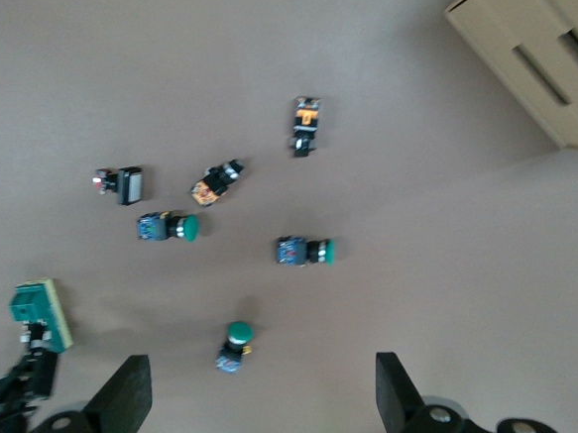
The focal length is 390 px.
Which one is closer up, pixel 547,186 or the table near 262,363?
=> pixel 547,186
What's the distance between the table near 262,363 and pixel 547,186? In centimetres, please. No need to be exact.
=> The distance is about 50 cm.
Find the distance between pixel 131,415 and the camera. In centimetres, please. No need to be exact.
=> Approximately 13 cm.
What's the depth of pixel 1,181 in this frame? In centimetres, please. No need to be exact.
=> 56 cm or so.
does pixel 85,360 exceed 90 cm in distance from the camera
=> No.
